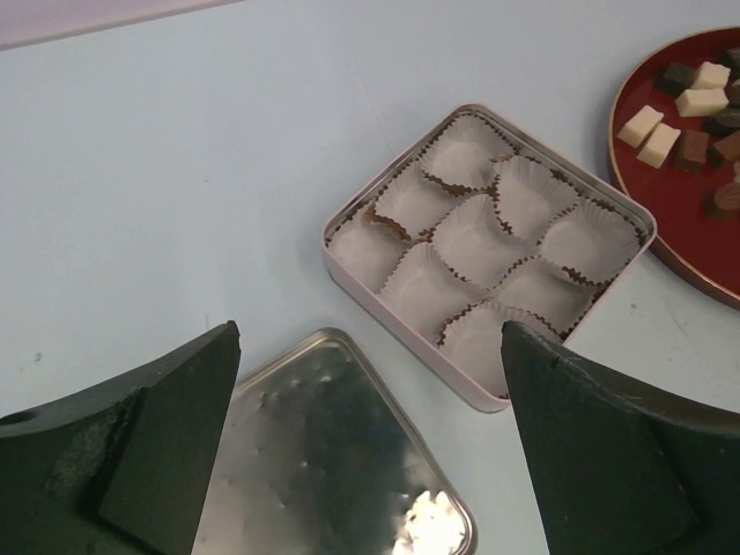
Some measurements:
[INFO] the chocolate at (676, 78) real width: 26 millimetres
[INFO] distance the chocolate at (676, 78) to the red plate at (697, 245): 168 millimetres
